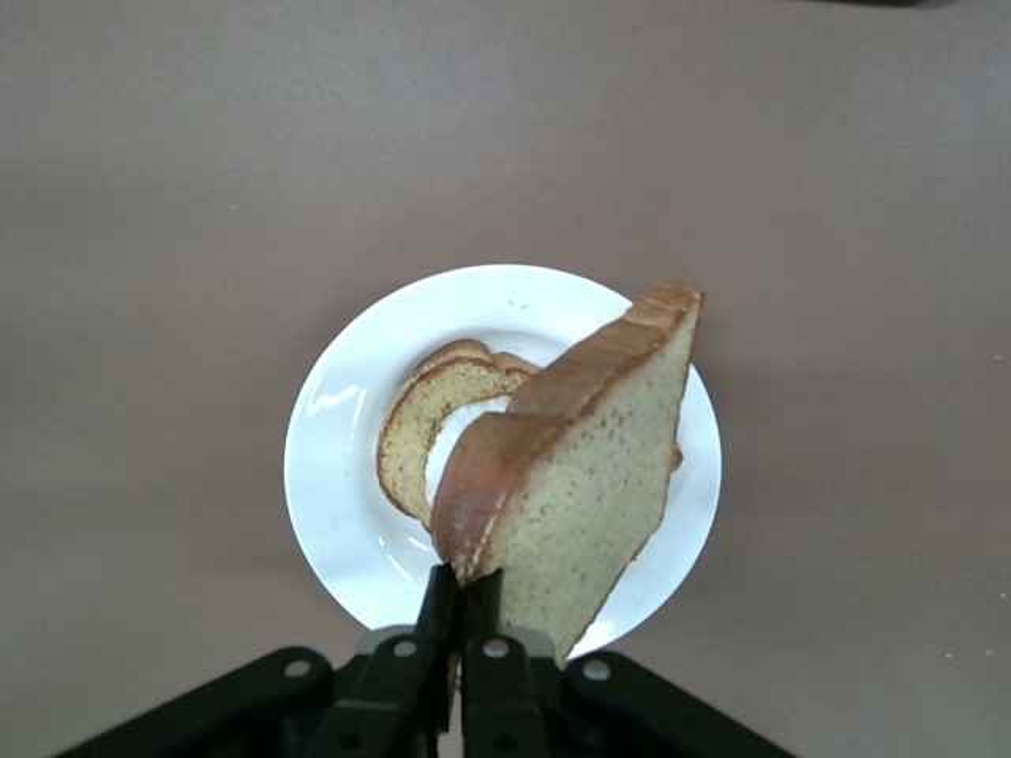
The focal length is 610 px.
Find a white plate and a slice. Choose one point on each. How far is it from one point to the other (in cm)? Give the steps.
White plate: pixel (370, 553), depth ≈ 34.2 cm
Slice: pixel (462, 375), depth ≈ 31.5 cm
Offset in the image plane ≈ 11.3 cm
Depth offset = 34.2 - 31.5 = 2.7 cm
Distance = √(offset in the image plane² + depth offset²) = √(11.3² + 2.7²) = 11.6 cm
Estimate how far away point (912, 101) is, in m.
0.309
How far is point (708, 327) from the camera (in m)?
0.335
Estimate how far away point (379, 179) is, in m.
0.311
